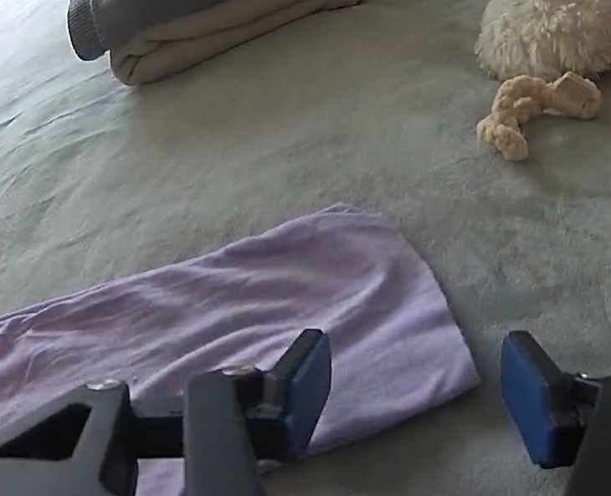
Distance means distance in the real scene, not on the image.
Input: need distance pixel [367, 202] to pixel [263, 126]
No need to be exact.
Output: 102 millimeters
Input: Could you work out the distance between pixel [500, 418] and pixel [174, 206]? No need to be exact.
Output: 186 millimeters
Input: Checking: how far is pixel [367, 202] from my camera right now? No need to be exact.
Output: 235 millimeters
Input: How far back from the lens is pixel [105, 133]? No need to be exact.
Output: 393 millimeters
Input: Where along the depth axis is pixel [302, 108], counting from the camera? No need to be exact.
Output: 313 millimeters
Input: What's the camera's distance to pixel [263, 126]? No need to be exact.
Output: 314 millimeters
